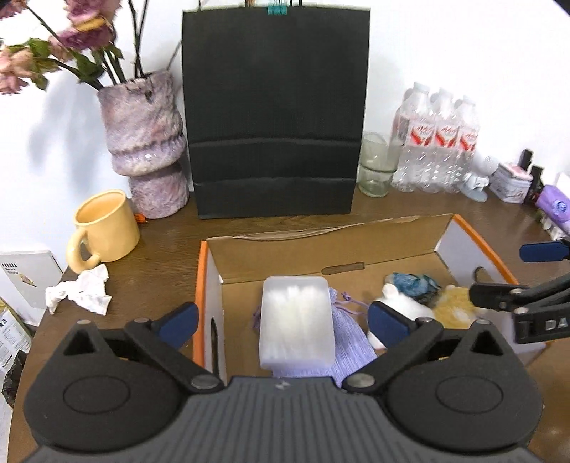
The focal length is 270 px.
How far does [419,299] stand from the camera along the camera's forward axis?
26.7 cm

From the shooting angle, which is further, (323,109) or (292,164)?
(292,164)

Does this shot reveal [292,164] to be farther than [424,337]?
Yes

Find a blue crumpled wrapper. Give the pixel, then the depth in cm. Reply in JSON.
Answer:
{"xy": [413, 283], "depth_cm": 28.1}

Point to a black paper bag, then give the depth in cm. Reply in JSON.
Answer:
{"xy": [274, 107], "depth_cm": 33.1}

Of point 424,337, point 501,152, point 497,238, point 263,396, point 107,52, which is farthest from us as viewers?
point 501,152

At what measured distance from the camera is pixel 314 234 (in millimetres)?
291

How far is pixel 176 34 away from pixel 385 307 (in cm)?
48.6

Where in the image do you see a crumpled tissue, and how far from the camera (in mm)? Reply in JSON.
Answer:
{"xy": [82, 294], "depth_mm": 274}

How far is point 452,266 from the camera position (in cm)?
32.0

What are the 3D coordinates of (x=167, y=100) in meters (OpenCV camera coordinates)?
(-0.170, -0.203, 0.326)

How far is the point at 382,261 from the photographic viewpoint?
343mm

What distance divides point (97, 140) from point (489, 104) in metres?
0.865

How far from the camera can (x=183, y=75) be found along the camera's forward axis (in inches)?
11.38

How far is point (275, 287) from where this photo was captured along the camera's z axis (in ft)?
0.794

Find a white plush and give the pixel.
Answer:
[402, 306]

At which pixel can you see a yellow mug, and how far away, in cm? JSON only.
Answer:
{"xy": [104, 228], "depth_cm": 31.2}

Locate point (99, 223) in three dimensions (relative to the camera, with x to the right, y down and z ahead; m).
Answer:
(-0.253, -0.022, 0.303)

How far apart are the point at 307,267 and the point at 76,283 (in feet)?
1.047

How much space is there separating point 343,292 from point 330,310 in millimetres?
75

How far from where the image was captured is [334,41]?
0.895 feet

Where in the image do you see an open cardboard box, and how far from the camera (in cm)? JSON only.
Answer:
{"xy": [321, 246], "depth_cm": 30.5}

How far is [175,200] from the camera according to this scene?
43.0cm
